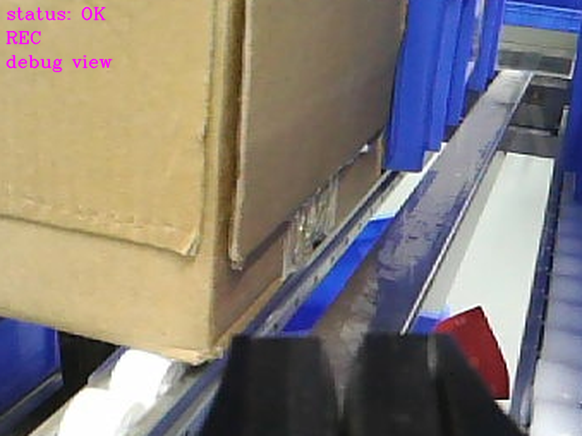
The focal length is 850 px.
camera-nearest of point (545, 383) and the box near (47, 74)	The box near (47, 74)
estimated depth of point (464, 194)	21.5 inches
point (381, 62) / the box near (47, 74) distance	10.8 inches
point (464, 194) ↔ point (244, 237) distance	9.0 inches
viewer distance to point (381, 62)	21.9 inches
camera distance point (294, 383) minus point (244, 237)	-10.2 inches
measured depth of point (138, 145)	13.2 inches
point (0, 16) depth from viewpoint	13.1 inches
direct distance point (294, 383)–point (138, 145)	9.7 inches
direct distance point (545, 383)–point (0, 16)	11.2 inches
